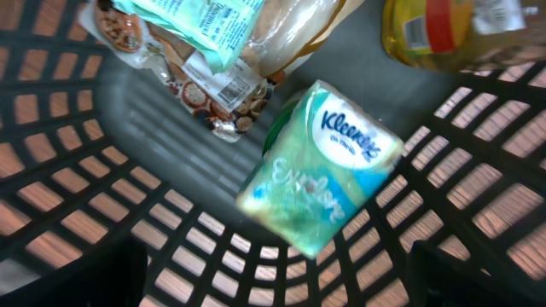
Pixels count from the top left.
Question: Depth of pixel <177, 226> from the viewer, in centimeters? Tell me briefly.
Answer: Measured from the camera, pixel <177, 226> is 22.5 centimeters away.

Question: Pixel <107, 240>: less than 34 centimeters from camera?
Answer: Yep.

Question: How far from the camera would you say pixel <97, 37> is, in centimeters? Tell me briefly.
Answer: From the lens, pixel <97, 37> is about 18.1 centimeters away.

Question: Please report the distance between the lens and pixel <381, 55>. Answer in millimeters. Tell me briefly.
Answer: Looking through the camera, pixel <381, 55> is about 214 millimeters away.

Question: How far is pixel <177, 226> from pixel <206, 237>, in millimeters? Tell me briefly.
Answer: Between pixel <177, 226> and pixel <206, 237>, the distance is 26 millimeters.

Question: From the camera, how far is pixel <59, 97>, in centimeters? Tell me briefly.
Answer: From the viewpoint of this photo, pixel <59, 97> is 19.9 centimeters away.

